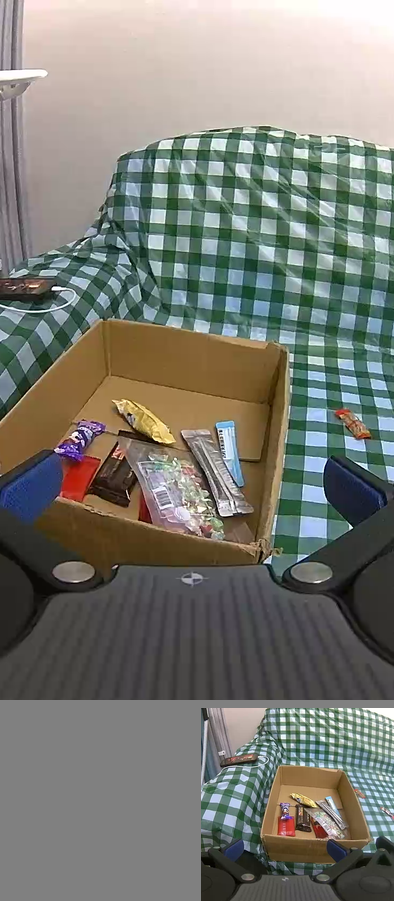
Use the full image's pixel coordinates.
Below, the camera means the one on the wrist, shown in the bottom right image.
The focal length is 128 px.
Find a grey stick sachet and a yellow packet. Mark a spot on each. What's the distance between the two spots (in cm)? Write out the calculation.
Grey stick sachet: pixel (332, 814), depth ≈ 43.7 cm
Yellow packet: pixel (304, 799), depth ≈ 47.3 cm
Offset across the image ≈ 11.3 cm
Depth offset = 47.3 - 43.7 = 3.6 cm
Total distance = √(offset across the image² + depth offset²) = √(11.3² + 3.6²) = 11.9 cm
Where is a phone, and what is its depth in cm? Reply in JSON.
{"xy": [239, 759], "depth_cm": 48.2}
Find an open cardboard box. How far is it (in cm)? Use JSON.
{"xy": [306, 848], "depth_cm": 30.4}
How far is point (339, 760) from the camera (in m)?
0.726
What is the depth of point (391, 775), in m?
0.678
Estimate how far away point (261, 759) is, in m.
0.540
